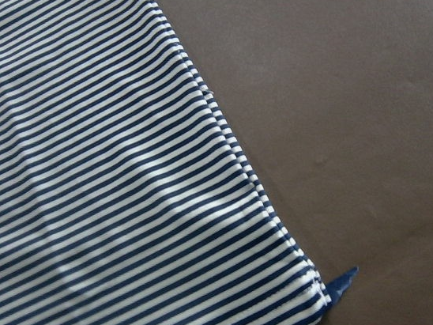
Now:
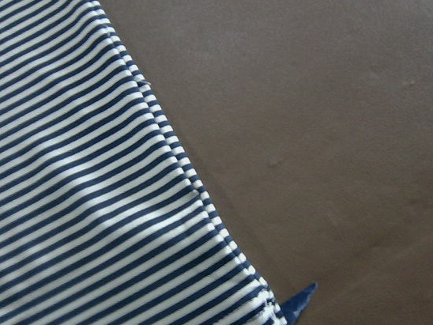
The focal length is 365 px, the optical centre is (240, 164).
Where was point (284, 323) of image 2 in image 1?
[329, 300]
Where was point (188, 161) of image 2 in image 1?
[245, 158]
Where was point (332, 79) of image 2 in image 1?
[372, 88]
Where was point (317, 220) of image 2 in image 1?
[358, 211]
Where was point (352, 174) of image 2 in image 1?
[390, 172]
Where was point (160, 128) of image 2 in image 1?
[222, 130]
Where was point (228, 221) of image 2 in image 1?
[279, 210]
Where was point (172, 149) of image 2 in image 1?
[232, 148]
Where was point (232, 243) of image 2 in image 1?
[284, 228]
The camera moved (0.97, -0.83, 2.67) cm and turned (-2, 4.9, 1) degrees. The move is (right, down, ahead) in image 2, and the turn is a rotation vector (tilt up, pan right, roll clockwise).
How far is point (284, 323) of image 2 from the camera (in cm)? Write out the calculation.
Match in image 1: (329, 300)
Lens distortion: small
Without the rotation = (329, 300) rotated by (2, -4.9, -1) degrees = (298, 282)
Parallax in y = 282 - 323 = -41 px
Pixels from centre = 282 - 164 = 118 px
Depth = (focal length × move down - pixels from centre × move ahead) / parallax = (365 × (-0.83) - 118 × 2.67) / (-41) = (-302.95 - 315.06) / (-41) = -618.01 / (-41) = 15.1 cm
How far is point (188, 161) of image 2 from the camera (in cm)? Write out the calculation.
Match in image 1: (245, 158)
Lens distortion: small
Without the rotation = (245, 158) rotated by (2, -4.9, -1) degrees = (214, 145)
Parallax in x = 214 - 188 = 26 px
Pixels from centre = 214 - 240 = -26 px
Depth = (focal length × move right - pixels from centre × move ahead) / parallax = (365 × 0.97 - (-26) × 2.67) / 26 = (354.05 - (-69.42)) / 26 = 423.47 / 26 = 16.3 cm
